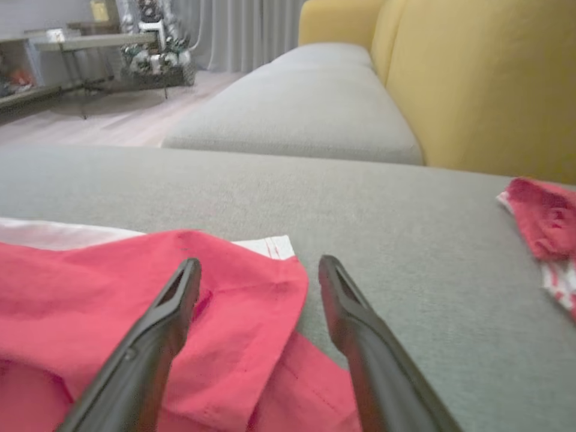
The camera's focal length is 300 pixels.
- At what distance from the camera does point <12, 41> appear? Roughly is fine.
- Close to 1.9 m.
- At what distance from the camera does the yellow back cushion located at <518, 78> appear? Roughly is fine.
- Close to 0.5 m.
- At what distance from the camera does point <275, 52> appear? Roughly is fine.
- Close to 3.6 m.
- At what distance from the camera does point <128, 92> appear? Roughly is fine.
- Close to 2.7 m.
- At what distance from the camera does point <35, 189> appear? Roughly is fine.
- Close to 0.3 m.
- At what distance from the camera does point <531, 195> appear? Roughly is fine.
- Close to 0.3 m.
